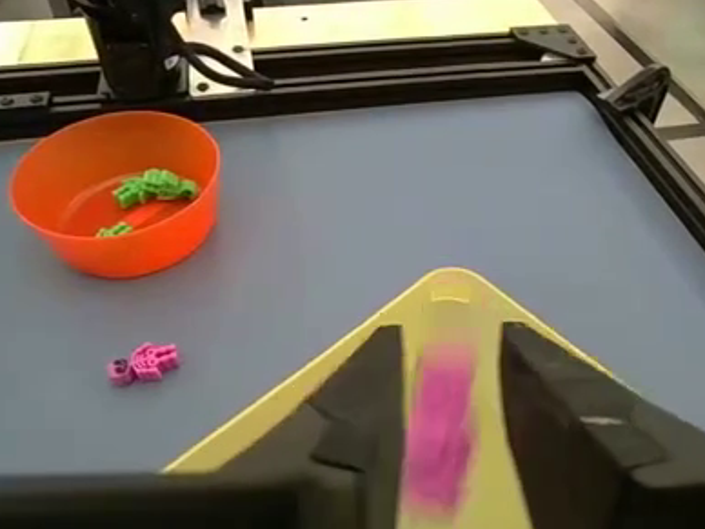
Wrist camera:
Prompt: if the hand moves 400mm straight ahead, does it still fall short of the orange bowl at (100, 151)
Yes or no?
Response: No

Prompt: is the orange bowl left of the jaws
Yes or no?
Response: Yes

